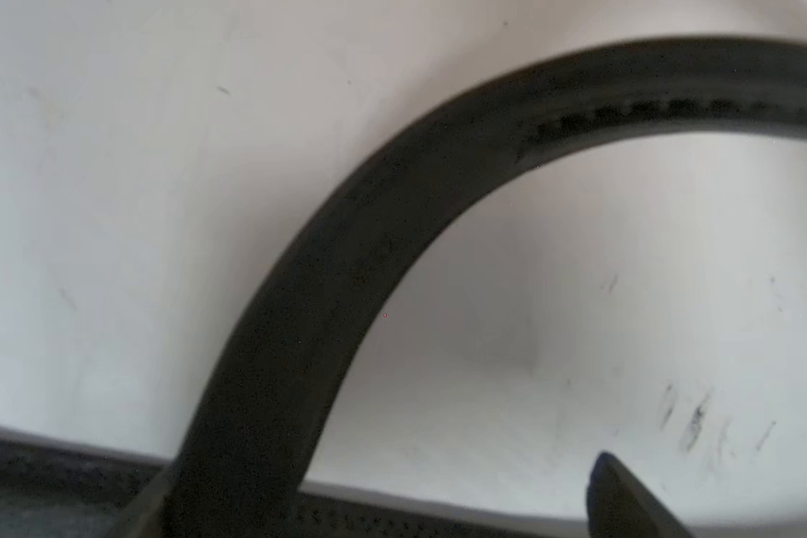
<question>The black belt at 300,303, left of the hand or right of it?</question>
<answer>Left</answer>
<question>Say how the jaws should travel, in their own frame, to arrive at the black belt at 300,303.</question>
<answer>1.8 cm to the left, 2.6 cm up, 1.8 cm forward</answer>
